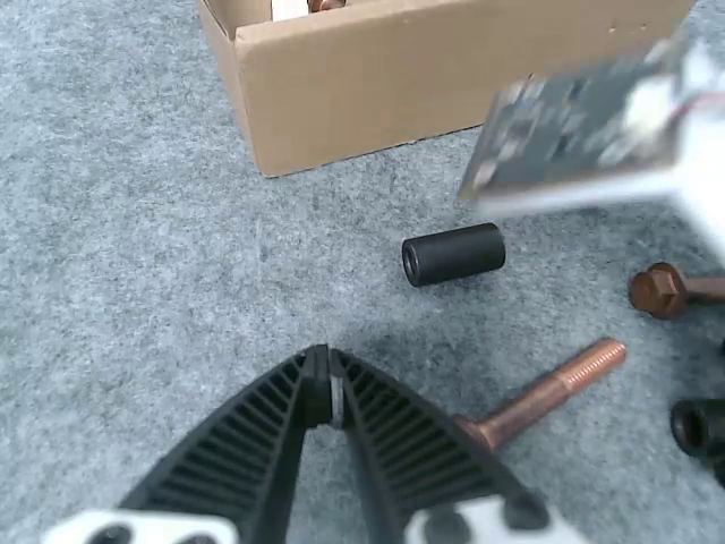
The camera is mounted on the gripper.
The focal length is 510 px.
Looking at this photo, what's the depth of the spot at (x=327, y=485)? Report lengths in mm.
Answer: 161 mm, roughly.
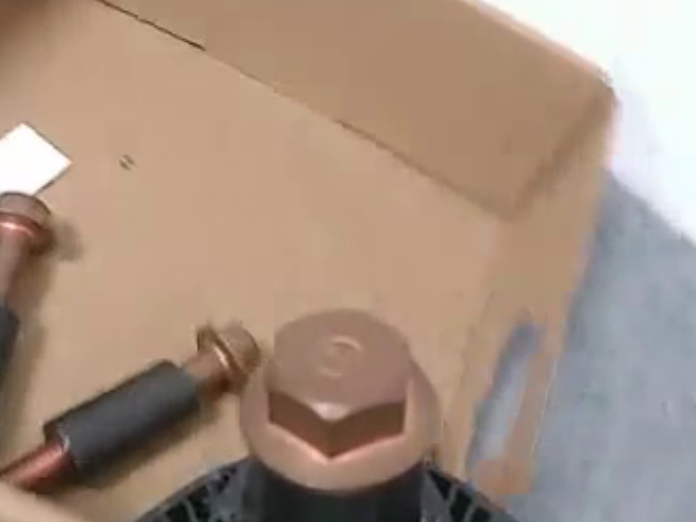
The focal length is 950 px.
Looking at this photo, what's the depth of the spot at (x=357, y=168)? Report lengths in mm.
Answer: 323 mm, roughly.
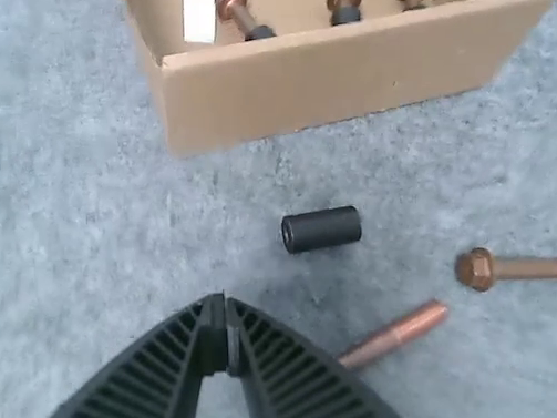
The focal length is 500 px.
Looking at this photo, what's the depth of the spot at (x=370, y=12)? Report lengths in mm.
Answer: 311 mm, roughly.
